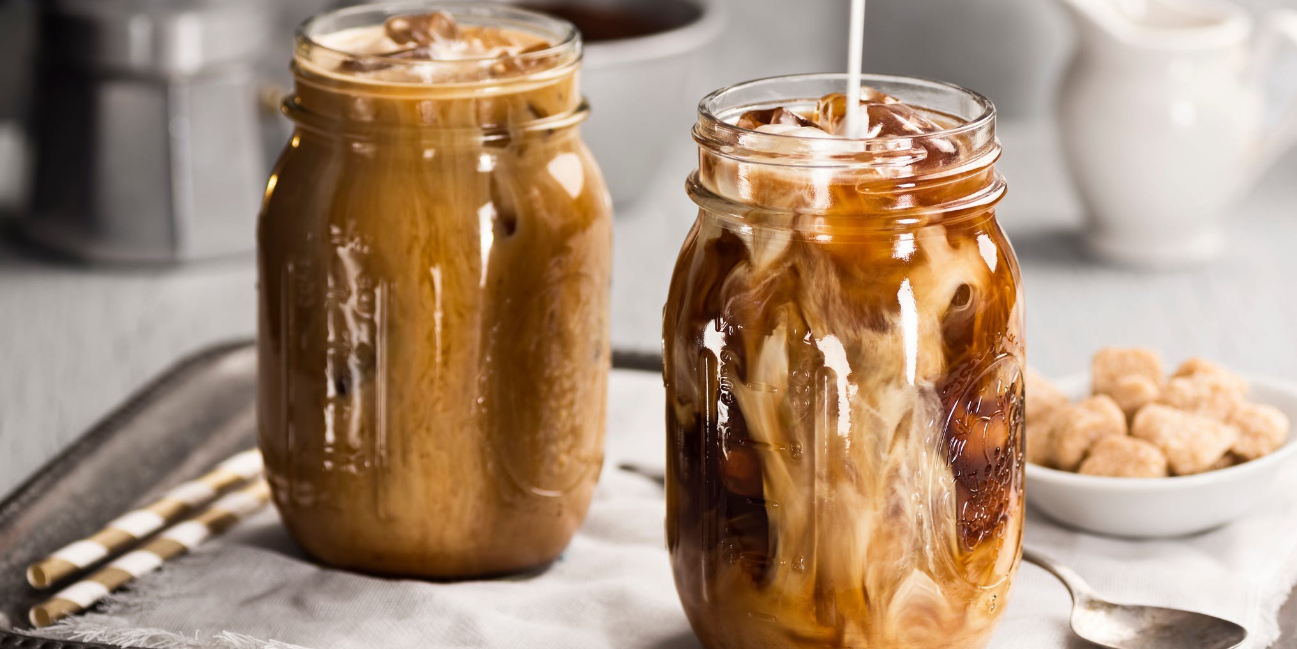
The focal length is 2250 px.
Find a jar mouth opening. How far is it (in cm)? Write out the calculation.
Position in the image: (839, 148)
Endpoints: (694, 128), (995, 114)
Span in pixels = sqrt((995 - 694)^2 + (128 - 114)^2) = 301 px
True span ≈ 6.3 cm
Distance from the camera = focal length * true span / span in pixels = 2250 * 6.3 / 301 = 47.1 cm
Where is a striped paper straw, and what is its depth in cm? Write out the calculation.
Position in the image: (152, 554)
Endpoints: (32, 622), (269, 487)
Span in pixels = sqrt((269 - 32)^2 + (622 - 487)^2) = 273 px
True span ≈ 6.6 cm
Distance from the camera = focal length * true span / span in pixels = 2250 * 6.6 / 273 = 54.4 cm
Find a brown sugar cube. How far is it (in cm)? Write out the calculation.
Position in the image: (1183, 436)
Endpoints: (1131, 422), (1229, 450)
Span in pixels = sqrt((1229 - 1131)^2 + (450 - 422)^2) = 102 px
True span ≈ 2.5 cm
Distance from the camera = focal length * true span / span in pixels = 2250 * 2.5 / 102 = 55.1 cm
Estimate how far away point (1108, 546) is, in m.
0.553
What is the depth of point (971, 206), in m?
0.464
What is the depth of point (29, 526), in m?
0.567
